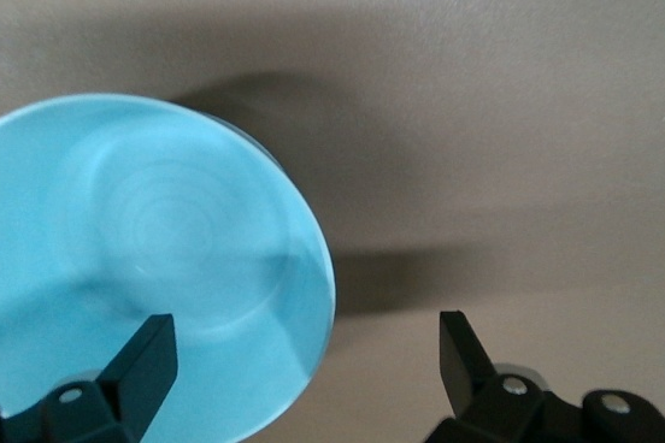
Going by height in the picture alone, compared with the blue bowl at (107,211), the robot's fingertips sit lower.
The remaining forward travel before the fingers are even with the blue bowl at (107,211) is 2 centimetres.
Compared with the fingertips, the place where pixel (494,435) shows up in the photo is lower.
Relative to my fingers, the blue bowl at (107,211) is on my left.
